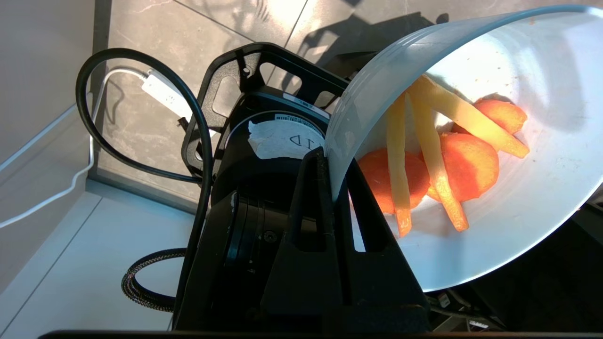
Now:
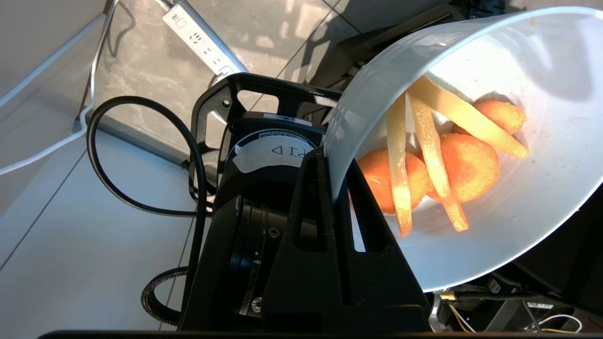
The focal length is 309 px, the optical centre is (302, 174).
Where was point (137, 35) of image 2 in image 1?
[128, 104]
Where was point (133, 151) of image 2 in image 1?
[139, 202]
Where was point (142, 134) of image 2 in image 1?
[147, 186]
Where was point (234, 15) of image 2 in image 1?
[200, 76]
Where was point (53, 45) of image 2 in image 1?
[39, 125]
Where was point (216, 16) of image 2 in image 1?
[186, 78]
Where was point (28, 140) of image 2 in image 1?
[32, 202]
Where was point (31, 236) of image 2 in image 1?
[43, 285]
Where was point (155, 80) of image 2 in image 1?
[149, 138]
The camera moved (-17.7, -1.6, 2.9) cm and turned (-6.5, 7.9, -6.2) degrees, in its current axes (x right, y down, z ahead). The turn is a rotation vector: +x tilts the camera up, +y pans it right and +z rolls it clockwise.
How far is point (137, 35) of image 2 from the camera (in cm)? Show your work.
Match in image 1: (128, 104)
Lens distortion: small
Corrected for the turn = (128, 104) rotated by (6.5, -7.9, 6.2) degrees = (70, 34)
Disparity in x = 70 - 137 = -67 px
Pixels from centre = 70 - 302 = -232 px
Depth = (focal length * move right - pixels from centre * move ahead) / disparity = (309 * (-17.7) - (-232) * 2.9) / (-67) = (-5469.3 - (-672.8)) / (-67) = -4796.5 / (-67) = 71.6 cm
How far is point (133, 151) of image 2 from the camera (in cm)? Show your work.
Match in image 1: (139, 202)
Lens distortion: small
Corrected for the turn = (139, 202) rotated by (6.5, -7.9, 6.2) degrees = (80, 146)
Disparity in x = 80 - 133 = -53 px
Pixels from centre = 80 - 302 = -222 px
Depth = (focal length * move right - pixels from centre * move ahead) / disparity = (309 * (-17.7) - (-222) * 2.9) / (-53) = (-5469.3 - (-643.8)) / (-53) = -4825.5 / (-53) = 91.0 cm
